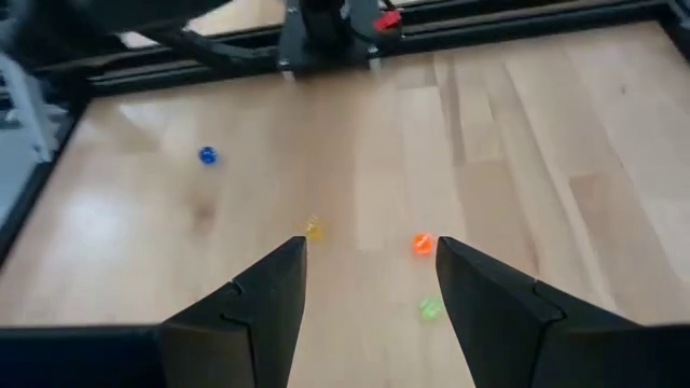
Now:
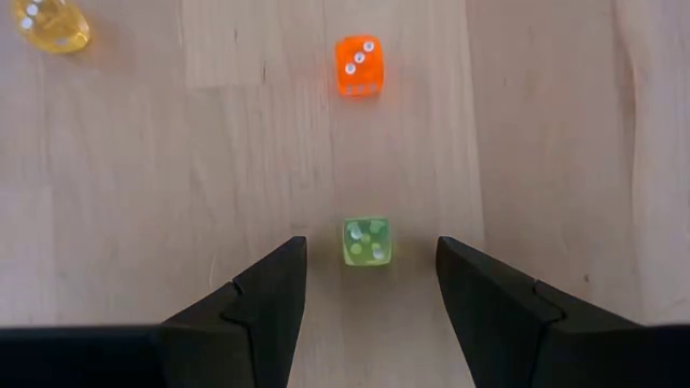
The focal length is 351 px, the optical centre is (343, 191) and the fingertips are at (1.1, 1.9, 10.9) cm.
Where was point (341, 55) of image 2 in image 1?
[415, 240]
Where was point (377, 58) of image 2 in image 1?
[428, 242]
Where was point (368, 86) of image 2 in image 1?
[425, 252]
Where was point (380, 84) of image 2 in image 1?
[429, 251]
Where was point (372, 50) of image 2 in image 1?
[426, 239]
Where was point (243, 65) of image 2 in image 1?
[377, 241]
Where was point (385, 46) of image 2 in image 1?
[431, 237]
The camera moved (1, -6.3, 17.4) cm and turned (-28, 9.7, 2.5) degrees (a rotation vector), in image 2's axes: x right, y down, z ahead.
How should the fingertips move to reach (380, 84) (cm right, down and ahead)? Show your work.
In image 1: (429, 251)
Lens distortion: small, but the shift is too small to rely on once the turn is undone
Depth ≈ 10.5 cm
Right of the camera = (x - centre x) · depth / focal length = (380 - 343) · 10.5 / 351 = 1.1 cm
Down from the camera = (y - centre y) · depth / focal length = (84 - 191) · 10.5 / 351 = -3.2 cm
From the fingertips = (right, down, depth) - fingertips = (1.1, -3.2, 10.5) - (1.1, 1.9, 10.9) = (0.0, -5.1, -0.4) cm
Would the fingertips close on that exact spot? no
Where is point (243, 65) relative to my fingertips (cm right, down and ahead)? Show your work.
In image 1: (377, 241)
Lens distortion: small
Corrected for the turn = (377, 241) rotated by (28, -9.7, -2.5) degrees = (315, 63)
Parallax in x = 315 - 243 = 72 px
Pixels from centre = 315 - 343 = -28 px
Depth = (focal length · move right - pixels from centre · move ahead) / parallax = (351 · 1 - (-28) · 17.4) / 72 = (351 - (-487.2)) / 72 = 838.2 / 72 = 11.6 cm
Right of the camera = (x - centre x) · depth / focal length = (243 - 343) · 11.6 / 351 = -3.3 cm
Down from the camera = (y - centre y) · depth / focal length = (65 - 191) · 11.6 / 351 = -4.2 cm
From the fingertips = (right, down, depth) - fingertips = (-3.3, -4.2, 11.6) - (1.1, 1.9, 10.9) = (-4.4, -6.1, 0.7) cm
Would the fingertips close on that exact spot? no
